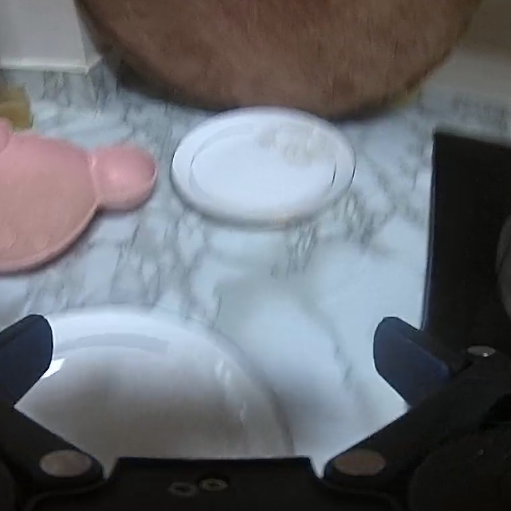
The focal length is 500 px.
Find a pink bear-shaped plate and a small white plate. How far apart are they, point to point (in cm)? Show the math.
Pink bear-shaped plate: pixel (8, 202), depth ≈ 42.4 cm
Small white plate: pixel (249, 166), depth ≈ 44.0 cm
Gap in the image plane ≈ 22.0 cm
Depth gap = 44.0 - 42.4 = 1.6 cm
Straight-line distance = √(gap in the image plane² + depth gap²) = √(22.0² + 1.6²) = 22.1 cm
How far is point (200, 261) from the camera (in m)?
0.36
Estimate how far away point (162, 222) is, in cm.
39.8
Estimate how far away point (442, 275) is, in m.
0.33
